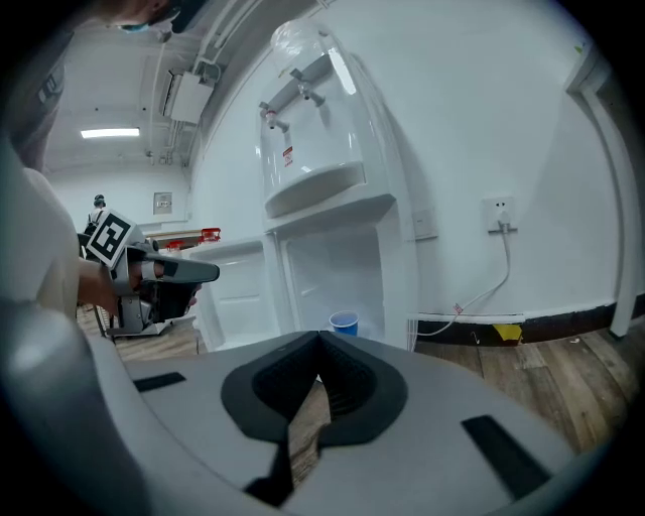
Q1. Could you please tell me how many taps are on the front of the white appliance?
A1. There are two taps on it.

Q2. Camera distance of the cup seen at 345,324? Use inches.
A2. 14.2

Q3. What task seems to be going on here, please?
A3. Handling a cup at a water dispenser

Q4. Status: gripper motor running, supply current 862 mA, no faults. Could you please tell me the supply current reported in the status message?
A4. The reported supply current is 862 mA.

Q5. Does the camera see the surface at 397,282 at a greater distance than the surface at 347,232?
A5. No.

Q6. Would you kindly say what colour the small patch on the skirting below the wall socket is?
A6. Yellow

